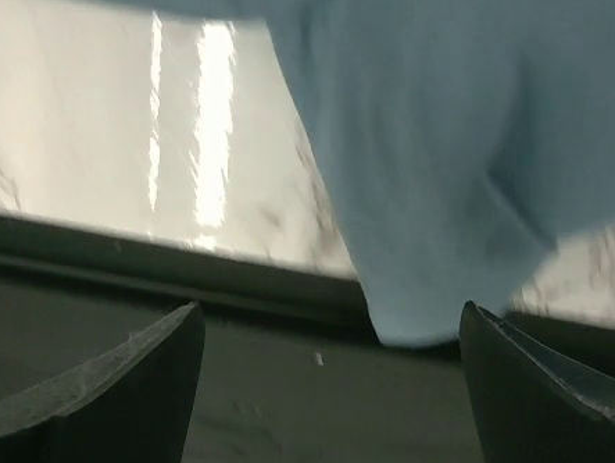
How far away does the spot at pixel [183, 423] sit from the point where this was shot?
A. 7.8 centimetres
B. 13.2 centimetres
B
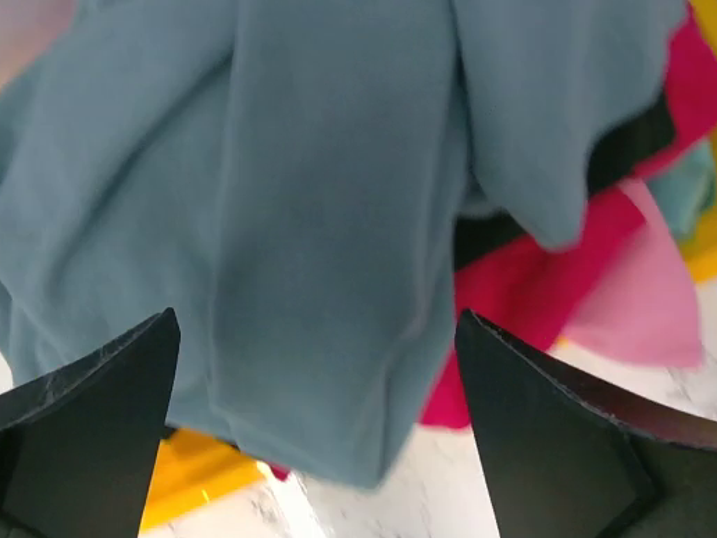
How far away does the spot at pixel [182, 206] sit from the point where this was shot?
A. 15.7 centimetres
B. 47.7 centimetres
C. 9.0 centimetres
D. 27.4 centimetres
A
